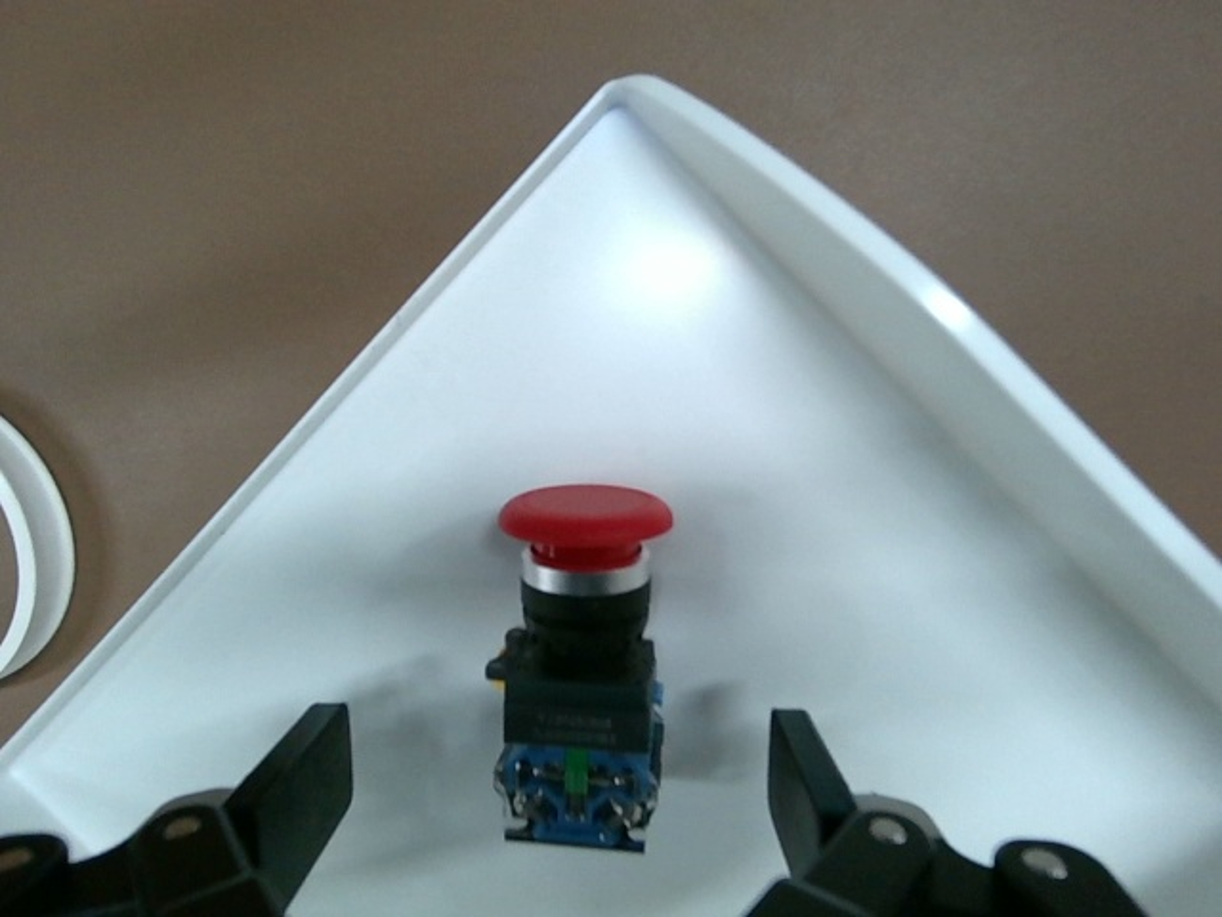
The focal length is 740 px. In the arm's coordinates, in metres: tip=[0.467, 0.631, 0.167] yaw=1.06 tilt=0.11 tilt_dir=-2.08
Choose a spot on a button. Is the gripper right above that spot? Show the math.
Button: pixel (577, 660)
Going straight down, the gripper lands at: (572, 713)
Error right in the image ≈ 0.000 m
Error up in the image ≈ 0.012 m
Image right, in the arm's axes = (cos(yaw), sin(yaw)) = (cos(1.06), sin(1.06)) = (0.489, 0.872)
Image up, in the arm's axes = (-sin(yaw), cos(yaw)) = (-0.872, 0.489)
Move = error right · image right + error up · image up = 0.000 · (0.489, 0.872) + 0.012 · (-0.872, 0.489) = (-0.010, 0.006) m
Goal = tip + move = (0.467, 0.631) + (-0.010, 0.006) = (0.457, 0.637) m
Distance to move = √((-0.010)² + 0.006²) = 0.012 m
Lined up (within 0.02 m)? 0.012 < 0.02, so yes
